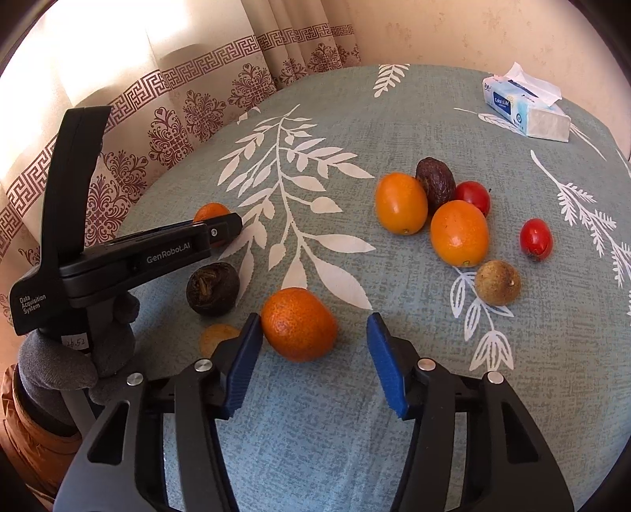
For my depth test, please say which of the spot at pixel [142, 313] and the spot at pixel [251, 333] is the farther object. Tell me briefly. Looks like the spot at pixel [142, 313].
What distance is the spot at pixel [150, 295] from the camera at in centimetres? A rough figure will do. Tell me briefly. Close to 18 cm.
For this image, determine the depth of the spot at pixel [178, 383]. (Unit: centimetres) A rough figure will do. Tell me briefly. 6 cm from the camera.
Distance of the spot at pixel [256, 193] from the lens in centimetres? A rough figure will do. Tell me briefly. Approximately 23 cm.
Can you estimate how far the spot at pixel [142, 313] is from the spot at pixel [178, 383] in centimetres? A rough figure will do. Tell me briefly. Close to 15 cm.
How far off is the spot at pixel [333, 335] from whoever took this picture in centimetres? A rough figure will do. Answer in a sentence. The camera is 11 cm from the spot at pixel [333, 335].
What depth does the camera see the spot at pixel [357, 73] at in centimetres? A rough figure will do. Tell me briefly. Depth: 38 cm.
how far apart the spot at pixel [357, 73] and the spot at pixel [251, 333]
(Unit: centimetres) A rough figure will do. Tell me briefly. Looks like 52 cm.
